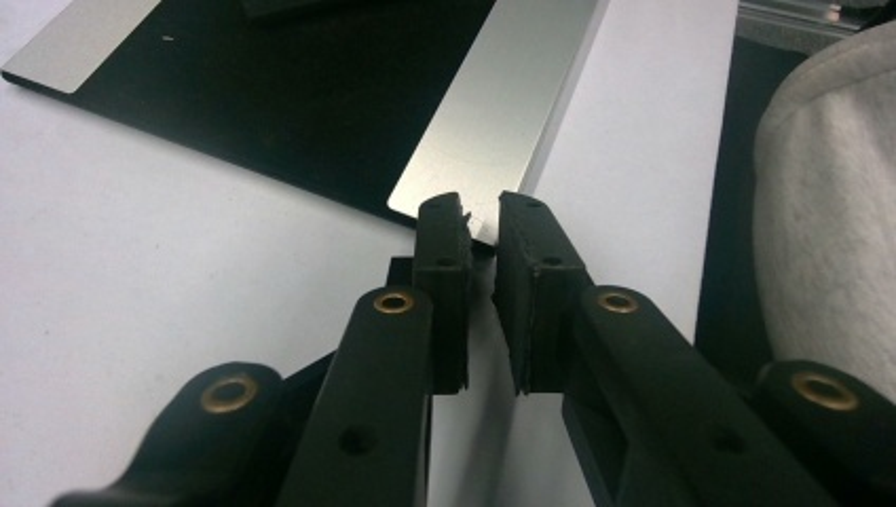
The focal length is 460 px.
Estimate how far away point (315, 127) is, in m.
0.133
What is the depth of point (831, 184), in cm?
15.8
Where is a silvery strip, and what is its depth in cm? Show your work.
Position in the image: (497, 117)
Edges: (452, 86), (542, 128)
Span in the image = sqrt((542 - 452)^2 + (128 - 86)^2) = 99 px
Real span: about 3.1 cm
Depth = focal length * real span / span in the image = 460 * 3.1 / 99 = 14.4 cm
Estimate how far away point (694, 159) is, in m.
0.123
